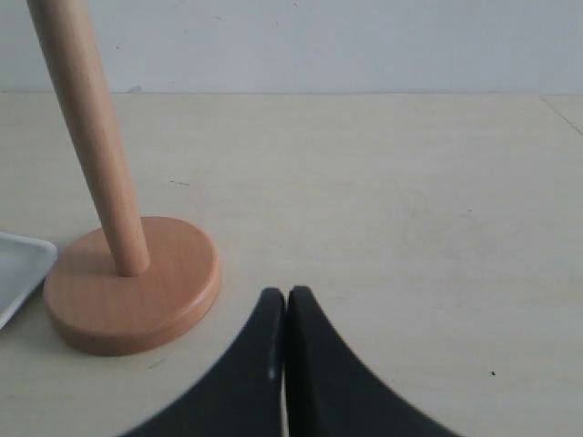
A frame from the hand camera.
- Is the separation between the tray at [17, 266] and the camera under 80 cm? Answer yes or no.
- yes
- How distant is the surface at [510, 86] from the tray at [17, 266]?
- about 639 mm
